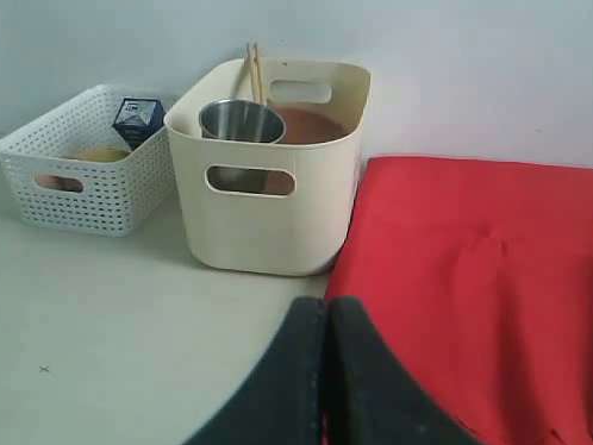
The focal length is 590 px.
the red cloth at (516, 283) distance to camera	52 cm
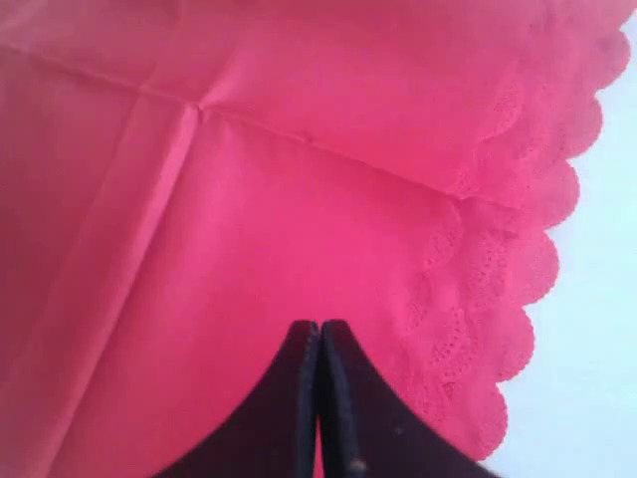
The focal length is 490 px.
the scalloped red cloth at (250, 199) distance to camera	28 cm
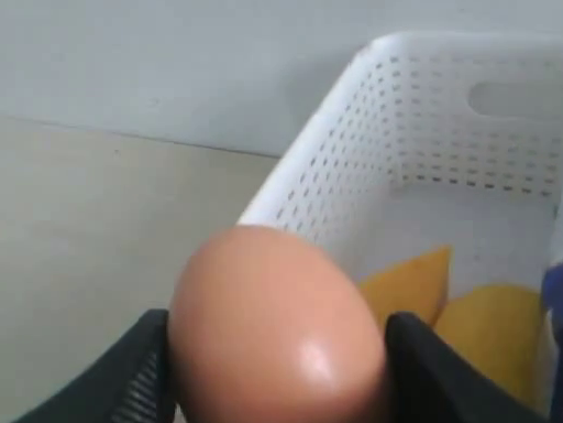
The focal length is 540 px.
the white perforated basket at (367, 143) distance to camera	27 cm
